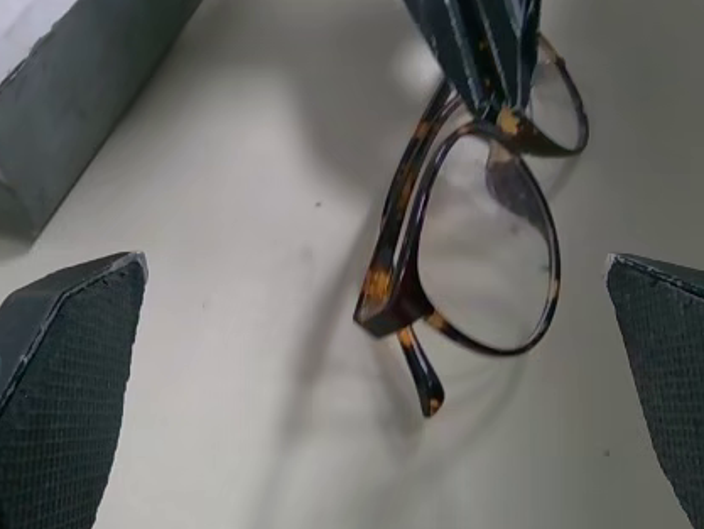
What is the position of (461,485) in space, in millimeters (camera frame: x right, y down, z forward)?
(23, 46, 143)

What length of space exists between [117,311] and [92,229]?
0.106 metres

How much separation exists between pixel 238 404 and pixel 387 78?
11.6cm

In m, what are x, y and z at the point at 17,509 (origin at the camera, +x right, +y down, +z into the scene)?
(-0.032, 0.023, 0.062)

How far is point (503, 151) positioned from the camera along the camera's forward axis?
0.192 metres

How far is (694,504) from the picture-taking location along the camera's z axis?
8.5cm

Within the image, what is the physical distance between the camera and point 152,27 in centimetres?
21.5

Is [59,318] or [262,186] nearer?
[59,318]

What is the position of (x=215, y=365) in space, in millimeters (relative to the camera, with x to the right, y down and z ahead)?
(-33, 24, 160)

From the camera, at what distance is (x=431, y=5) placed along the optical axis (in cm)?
16.6

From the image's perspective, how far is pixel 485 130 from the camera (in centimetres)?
16.8

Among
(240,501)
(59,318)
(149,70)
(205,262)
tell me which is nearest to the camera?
(59,318)

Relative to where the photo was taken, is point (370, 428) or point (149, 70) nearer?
point (370, 428)

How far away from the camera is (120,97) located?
8.20 inches

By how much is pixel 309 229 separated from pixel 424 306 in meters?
0.058

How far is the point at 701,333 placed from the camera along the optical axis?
0.267 ft

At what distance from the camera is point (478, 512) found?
14.0cm

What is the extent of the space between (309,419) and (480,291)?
0.053 meters

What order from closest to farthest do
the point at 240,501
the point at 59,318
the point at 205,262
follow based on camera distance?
the point at 59,318
the point at 240,501
the point at 205,262

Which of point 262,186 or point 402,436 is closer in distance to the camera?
point 402,436

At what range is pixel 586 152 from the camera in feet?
0.629

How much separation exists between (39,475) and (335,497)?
0.280 feet

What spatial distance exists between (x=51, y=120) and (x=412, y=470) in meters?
0.135
